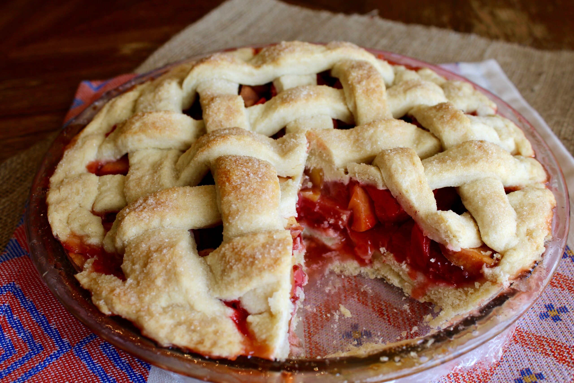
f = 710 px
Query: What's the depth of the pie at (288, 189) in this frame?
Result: Estimated at 31.7 centimetres.
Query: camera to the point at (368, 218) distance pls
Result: About 34.2 centimetres.
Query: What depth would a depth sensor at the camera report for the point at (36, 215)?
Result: It's roughly 32.4 centimetres from the lens.
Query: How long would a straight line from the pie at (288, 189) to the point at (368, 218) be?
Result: Straight line: 4.8 centimetres.
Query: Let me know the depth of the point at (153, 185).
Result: It's 31.9 centimetres away.
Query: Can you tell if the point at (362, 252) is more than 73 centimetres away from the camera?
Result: No.
